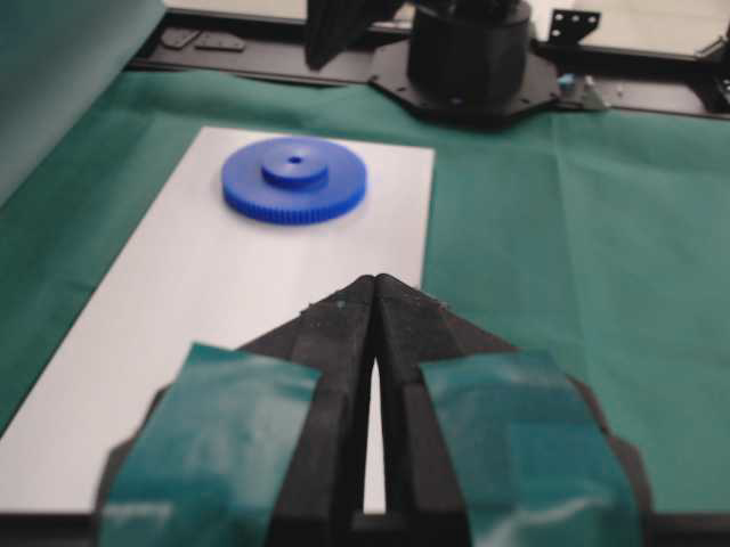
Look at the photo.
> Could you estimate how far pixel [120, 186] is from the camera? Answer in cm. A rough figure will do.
62 centimetres
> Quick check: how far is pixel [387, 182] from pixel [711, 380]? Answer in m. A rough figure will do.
0.30 metres
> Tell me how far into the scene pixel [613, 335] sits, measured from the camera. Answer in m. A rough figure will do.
0.49 metres
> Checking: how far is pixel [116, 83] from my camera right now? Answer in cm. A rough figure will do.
79 centimetres
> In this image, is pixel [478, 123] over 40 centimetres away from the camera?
Yes
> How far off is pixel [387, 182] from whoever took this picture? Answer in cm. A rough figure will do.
64 centimetres
